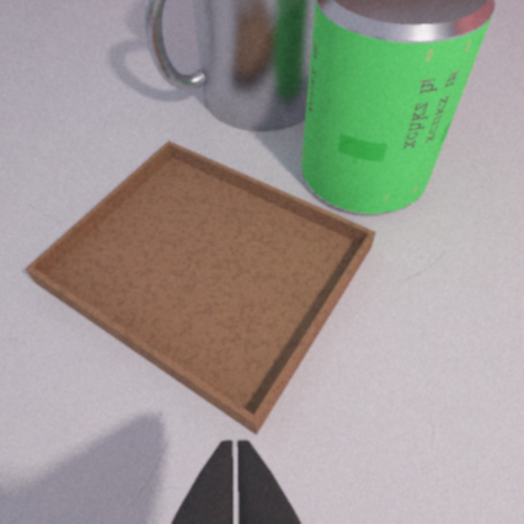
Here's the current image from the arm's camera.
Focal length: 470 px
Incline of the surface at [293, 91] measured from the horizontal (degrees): 90
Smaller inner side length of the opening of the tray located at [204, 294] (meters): 0.11
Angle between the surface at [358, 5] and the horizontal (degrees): 0
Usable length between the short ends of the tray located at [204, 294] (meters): 0.13
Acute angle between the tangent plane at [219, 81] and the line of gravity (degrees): 0
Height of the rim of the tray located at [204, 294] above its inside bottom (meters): 0.01
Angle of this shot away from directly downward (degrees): 35
